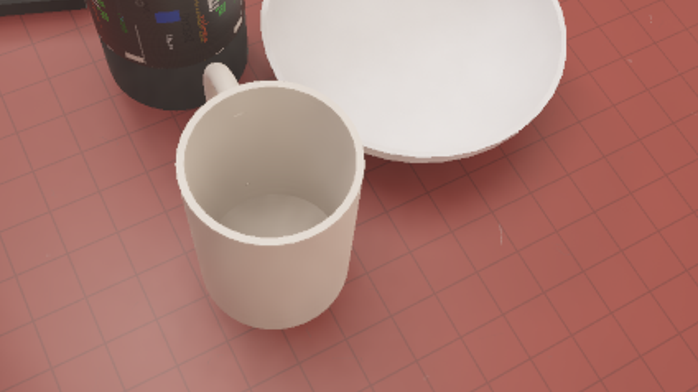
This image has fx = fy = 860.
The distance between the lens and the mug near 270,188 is 437 mm.
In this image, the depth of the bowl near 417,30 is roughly 493 mm.
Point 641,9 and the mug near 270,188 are 257 mm apart.
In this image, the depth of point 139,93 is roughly 456 mm.
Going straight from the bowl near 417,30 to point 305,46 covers 68 mm.
